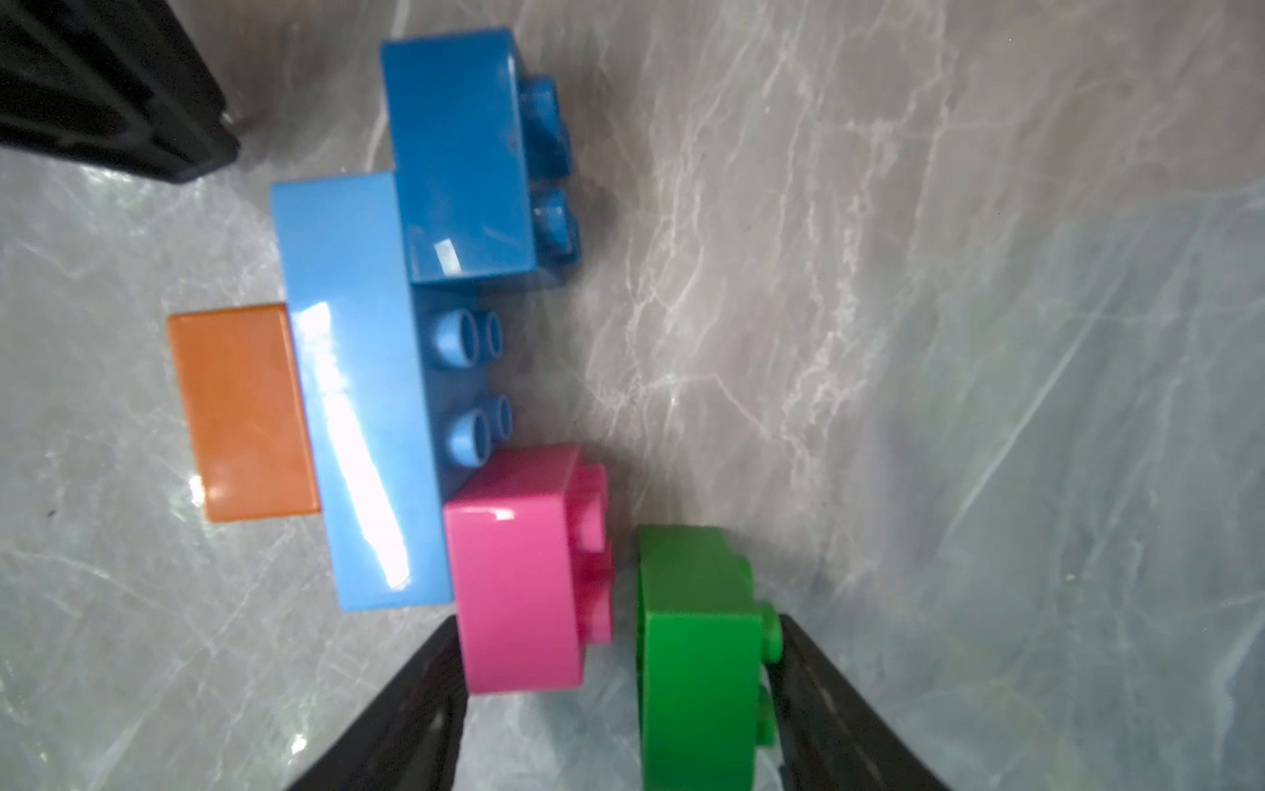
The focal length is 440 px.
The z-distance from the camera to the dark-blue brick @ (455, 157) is 6.5 cm.
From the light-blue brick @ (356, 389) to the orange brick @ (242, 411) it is 1.9 cm.
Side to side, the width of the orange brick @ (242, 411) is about 1.9 cm.
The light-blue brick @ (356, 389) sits 6.9 cm from the camera.
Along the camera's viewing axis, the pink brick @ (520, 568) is 7.2 cm out.
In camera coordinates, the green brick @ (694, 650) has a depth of 7.3 cm.
